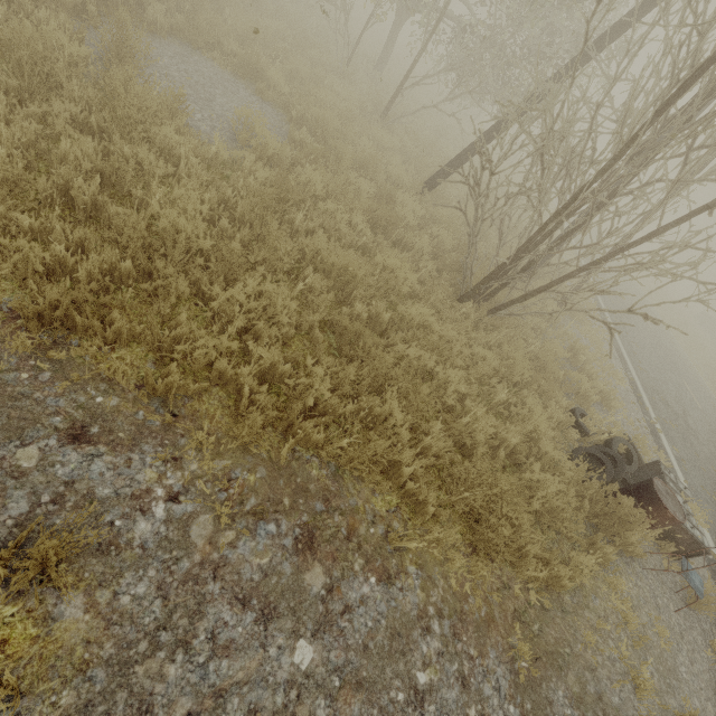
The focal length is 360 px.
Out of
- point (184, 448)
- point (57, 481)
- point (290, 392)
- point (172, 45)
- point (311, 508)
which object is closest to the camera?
point (57, 481)

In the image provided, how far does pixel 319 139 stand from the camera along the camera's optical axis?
7.38m

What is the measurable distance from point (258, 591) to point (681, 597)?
245 inches

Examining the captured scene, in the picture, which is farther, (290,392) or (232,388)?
(290,392)

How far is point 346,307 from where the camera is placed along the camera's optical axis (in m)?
5.02

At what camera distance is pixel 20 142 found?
329 centimetres

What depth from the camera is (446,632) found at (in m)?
3.13

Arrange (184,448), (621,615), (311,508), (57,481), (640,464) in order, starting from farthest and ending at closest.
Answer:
(640,464)
(621,615)
(311,508)
(184,448)
(57,481)

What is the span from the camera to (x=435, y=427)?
4148 millimetres

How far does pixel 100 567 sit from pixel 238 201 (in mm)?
3994

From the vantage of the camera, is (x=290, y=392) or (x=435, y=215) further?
(x=435, y=215)

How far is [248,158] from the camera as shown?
17.2 ft

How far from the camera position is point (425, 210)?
8.01 metres

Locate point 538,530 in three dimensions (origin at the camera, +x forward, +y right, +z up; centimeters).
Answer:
(430, 217, -208)

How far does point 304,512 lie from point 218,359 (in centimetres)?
153

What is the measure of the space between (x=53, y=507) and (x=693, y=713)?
254 inches

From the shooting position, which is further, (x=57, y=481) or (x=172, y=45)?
(x=172, y=45)

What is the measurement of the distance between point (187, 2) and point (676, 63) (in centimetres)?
862

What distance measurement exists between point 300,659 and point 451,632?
1451 millimetres

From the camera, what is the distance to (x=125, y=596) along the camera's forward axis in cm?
215

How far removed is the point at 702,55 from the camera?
4.59 metres

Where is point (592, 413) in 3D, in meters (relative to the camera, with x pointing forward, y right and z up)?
(6.89, 4.51, -1.07)

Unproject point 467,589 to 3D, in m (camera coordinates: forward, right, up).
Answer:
(3.44, 1.05, -2.22)
